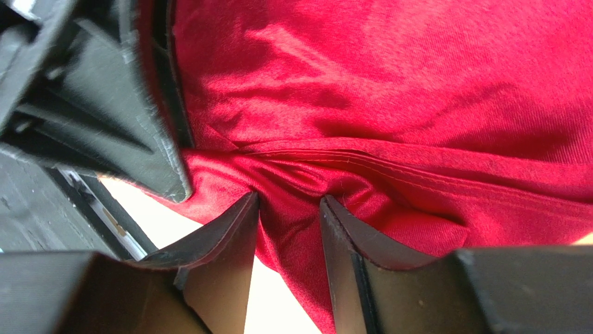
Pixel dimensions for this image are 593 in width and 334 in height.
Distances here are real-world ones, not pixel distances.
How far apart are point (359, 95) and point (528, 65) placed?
0.207 feet

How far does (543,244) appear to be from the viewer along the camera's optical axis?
0.124 meters

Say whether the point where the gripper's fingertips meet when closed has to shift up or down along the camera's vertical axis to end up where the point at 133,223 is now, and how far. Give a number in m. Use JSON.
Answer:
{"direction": "down", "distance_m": 0.029}

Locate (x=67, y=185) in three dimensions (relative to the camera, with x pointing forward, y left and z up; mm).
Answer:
(240, 183, -16)

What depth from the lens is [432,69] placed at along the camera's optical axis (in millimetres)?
122

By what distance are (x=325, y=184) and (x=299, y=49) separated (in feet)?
0.214

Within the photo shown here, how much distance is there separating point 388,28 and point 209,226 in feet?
0.347

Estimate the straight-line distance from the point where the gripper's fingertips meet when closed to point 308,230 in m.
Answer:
0.017

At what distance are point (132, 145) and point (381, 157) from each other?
0.109 m

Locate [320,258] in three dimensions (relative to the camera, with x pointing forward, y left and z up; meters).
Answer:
(0.150, -0.014, -0.046)

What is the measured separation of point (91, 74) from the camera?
106 mm

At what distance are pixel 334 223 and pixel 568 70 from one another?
0.101 metres

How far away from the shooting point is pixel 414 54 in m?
0.123

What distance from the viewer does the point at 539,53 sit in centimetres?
10.9

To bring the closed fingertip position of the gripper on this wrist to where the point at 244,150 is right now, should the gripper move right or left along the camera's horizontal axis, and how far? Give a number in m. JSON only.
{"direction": "left", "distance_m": 0.024}

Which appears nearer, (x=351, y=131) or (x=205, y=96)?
(x=351, y=131)

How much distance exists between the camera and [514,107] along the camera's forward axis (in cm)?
11.6

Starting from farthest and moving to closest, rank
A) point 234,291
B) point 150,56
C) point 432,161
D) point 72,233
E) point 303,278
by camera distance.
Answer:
point 72,233, point 303,278, point 432,161, point 150,56, point 234,291

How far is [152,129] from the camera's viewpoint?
122mm

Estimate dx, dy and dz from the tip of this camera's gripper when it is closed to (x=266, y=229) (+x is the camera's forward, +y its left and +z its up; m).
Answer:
(0.001, 0.013, -0.015)

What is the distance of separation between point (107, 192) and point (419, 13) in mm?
249

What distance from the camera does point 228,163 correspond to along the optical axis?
0.495 ft

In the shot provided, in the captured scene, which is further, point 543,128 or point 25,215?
point 25,215

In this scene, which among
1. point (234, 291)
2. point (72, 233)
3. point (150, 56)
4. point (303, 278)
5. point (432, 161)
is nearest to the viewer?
point (234, 291)

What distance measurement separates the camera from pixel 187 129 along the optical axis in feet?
0.532

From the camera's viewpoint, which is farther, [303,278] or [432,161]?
[303,278]

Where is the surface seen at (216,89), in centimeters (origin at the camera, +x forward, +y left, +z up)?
(15.7, 4.0, 4.0)
